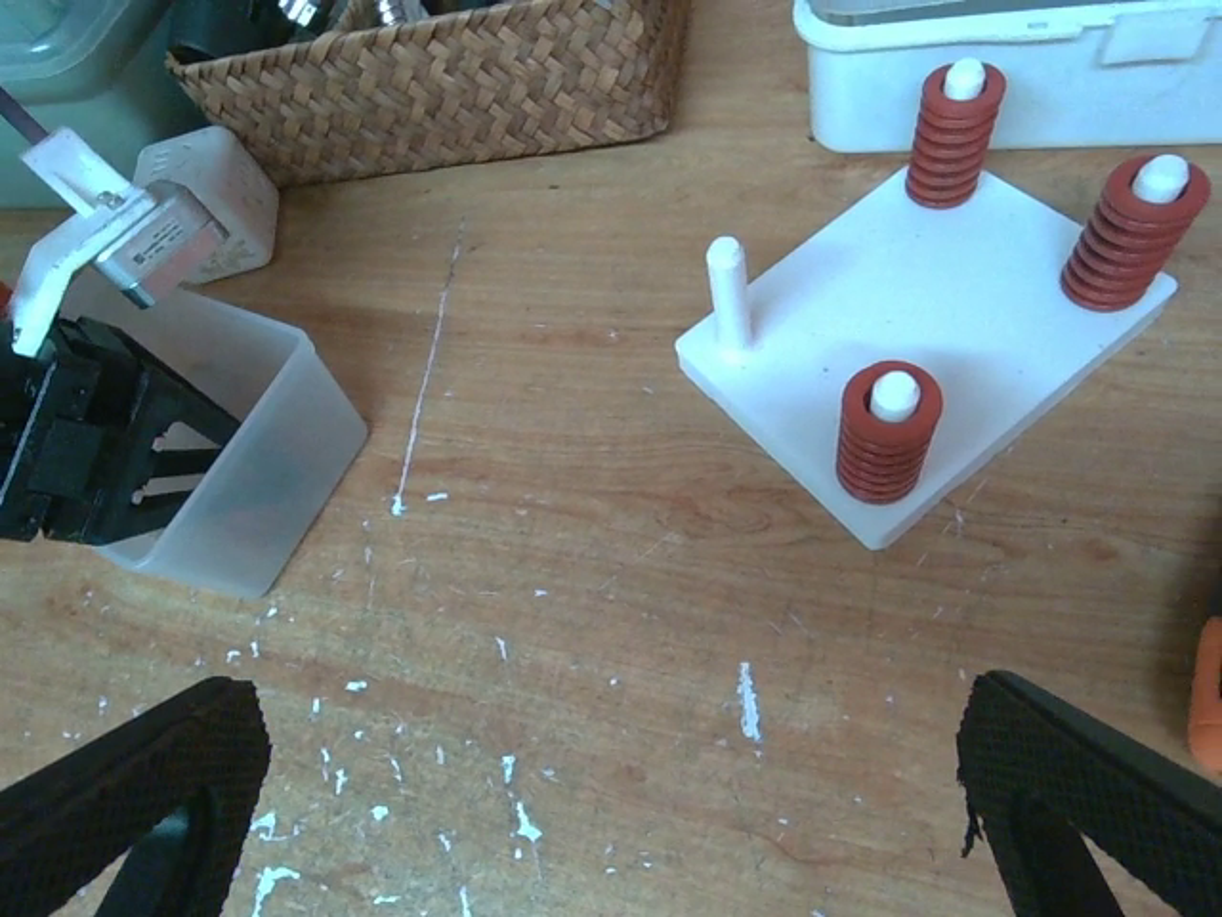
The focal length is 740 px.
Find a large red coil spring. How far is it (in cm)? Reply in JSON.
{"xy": [951, 128], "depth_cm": 28.7}
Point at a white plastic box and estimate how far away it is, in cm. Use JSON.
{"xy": [1100, 75], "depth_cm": 30.0}
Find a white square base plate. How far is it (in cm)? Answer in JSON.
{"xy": [948, 291], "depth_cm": 30.4}
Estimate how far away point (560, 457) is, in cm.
32.6
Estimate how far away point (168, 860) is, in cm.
8.2
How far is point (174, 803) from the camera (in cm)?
7.8
